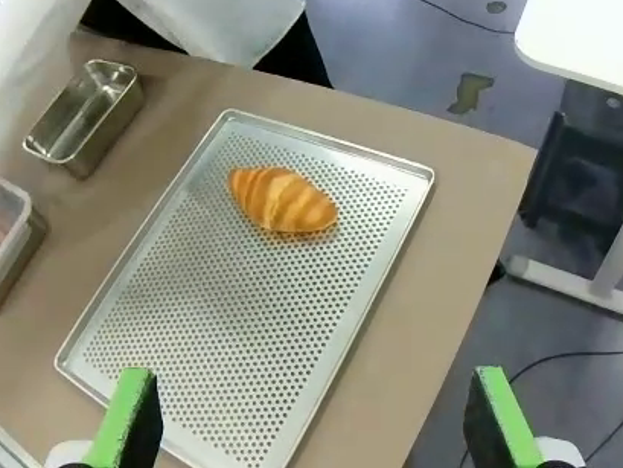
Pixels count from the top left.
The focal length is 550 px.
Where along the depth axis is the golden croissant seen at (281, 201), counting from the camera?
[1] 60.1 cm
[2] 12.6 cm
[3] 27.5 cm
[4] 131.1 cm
[1]
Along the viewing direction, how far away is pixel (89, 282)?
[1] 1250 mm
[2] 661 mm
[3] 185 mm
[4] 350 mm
[2]
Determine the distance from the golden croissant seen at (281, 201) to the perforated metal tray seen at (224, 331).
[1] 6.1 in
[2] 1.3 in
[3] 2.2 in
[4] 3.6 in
[1]
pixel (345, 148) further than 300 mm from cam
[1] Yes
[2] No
[1]
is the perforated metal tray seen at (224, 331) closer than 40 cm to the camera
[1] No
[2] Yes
[1]
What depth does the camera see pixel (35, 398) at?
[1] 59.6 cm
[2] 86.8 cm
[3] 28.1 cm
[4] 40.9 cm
[1]
